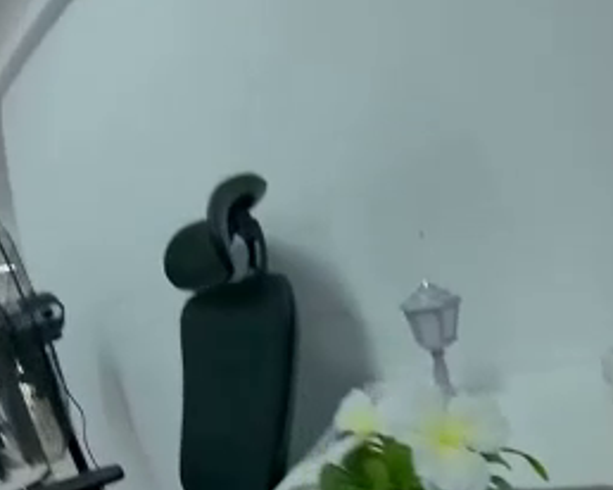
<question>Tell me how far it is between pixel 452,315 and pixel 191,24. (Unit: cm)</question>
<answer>85.2 centimeters</answer>
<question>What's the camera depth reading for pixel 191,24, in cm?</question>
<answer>80.5 centimeters</answer>
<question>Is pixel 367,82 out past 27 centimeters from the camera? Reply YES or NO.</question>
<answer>YES</answer>
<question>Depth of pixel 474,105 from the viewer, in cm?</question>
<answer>56.3 centimeters</answer>
